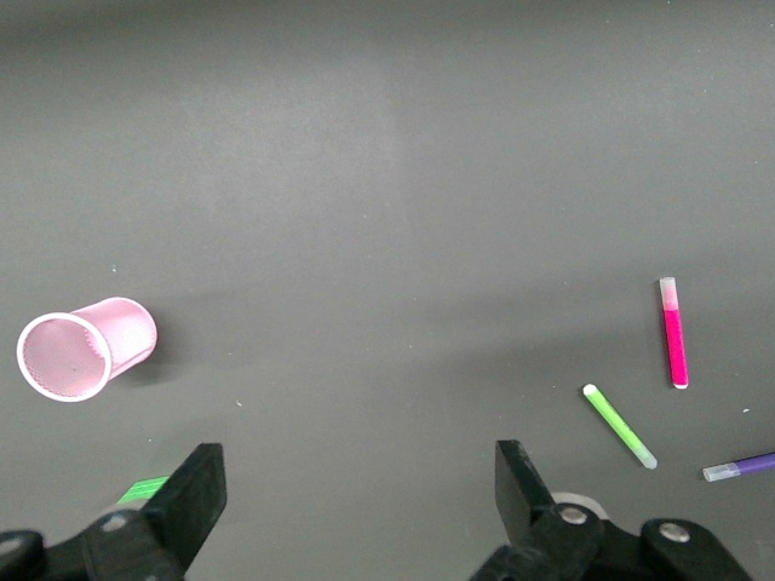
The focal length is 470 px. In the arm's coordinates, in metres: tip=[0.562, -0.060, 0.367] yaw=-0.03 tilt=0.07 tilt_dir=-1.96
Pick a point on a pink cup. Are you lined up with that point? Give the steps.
Pink cup: pixel (80, 351)
Going straight down, the gripper lands at: (390, 299)
Gap right in the image ≈ -0.316 m
Gap up in the image ≈ -0.037 m
Image right, in the arm's axes = (cos(yaw), sin(yaw)) = (cos(-0.03), sin(-0.03)) = (1.000, -0.030)
Image up, in the arm's axes = (-sin(yaw), cos(yaw)) = (0.030, 1.000)
Move = gap right × image right + gap up × image up = -0.316 × (1.000, -0.030) + (-0.037) × (0.030, 1.000) = (-0.317, -0.028) m
New position = tip + move = (0.562, -0.060) + (-0.317, -0.028) = (0.245, -0.088) m
Distance to move = √((-0.317)² + (-0.028)²) = 0.318 m
Lined up (within 0.02 m)? 0.318 ≥ 0.02, so no
